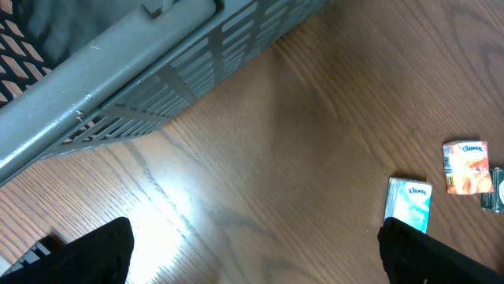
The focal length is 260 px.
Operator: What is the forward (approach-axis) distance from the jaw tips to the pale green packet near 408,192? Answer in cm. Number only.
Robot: 20.9
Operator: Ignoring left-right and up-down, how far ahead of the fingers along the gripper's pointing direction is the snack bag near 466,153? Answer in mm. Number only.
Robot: 242
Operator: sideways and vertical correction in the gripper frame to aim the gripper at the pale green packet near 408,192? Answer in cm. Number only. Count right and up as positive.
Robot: [21.0, -14.0]
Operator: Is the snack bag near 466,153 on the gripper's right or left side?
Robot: right
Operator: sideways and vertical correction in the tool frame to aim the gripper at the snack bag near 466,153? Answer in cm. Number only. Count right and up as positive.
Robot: [29.8, -9.7]
